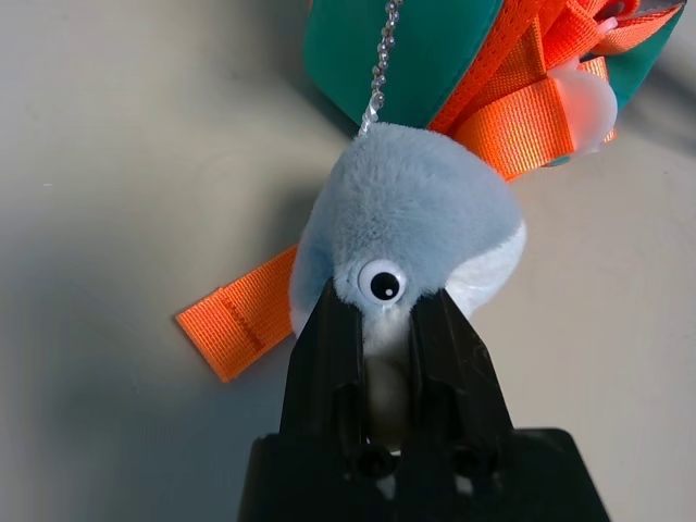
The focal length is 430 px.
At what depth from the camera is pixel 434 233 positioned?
10.5cm

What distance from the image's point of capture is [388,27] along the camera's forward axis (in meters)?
0.152

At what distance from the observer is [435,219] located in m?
0.106

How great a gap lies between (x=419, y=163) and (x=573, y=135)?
0.091 meters

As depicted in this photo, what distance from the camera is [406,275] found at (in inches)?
3.95

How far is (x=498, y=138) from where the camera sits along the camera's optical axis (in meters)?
0.171

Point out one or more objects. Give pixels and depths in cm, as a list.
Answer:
- grey plush toy (408, 216): 10.4 cm

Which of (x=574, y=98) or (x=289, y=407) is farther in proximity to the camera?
(x=574, y=98)

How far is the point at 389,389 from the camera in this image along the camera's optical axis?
0.091 meters

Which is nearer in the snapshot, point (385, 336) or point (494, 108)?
point (385, 336)

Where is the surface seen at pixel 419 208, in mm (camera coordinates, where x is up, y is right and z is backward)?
(13, 17, -105)

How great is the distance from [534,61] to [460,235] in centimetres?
9.2

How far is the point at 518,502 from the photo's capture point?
56 mm

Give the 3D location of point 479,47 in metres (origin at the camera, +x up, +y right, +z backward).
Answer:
(0.071, 0.043, -0.143)

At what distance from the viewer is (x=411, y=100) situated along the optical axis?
6.51 inches

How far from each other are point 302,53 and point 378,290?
0.134m

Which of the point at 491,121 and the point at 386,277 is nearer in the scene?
the point at 386,277

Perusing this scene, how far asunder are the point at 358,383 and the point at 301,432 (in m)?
0.014
